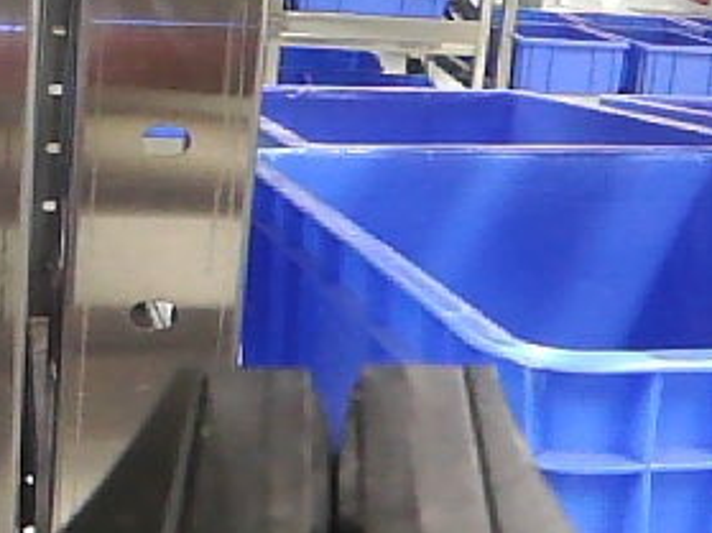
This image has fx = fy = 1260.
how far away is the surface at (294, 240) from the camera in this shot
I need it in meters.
~0.560 metres
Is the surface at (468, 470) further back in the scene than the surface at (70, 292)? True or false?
false
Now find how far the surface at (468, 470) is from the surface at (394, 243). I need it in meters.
~0.670 metres
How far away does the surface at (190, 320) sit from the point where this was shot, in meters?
~0.341 metres
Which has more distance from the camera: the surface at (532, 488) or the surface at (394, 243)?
the surface at (394, 243)
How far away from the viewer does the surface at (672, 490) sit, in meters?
~0.354 metres
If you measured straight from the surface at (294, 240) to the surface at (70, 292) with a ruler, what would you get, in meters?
~0.235 metres
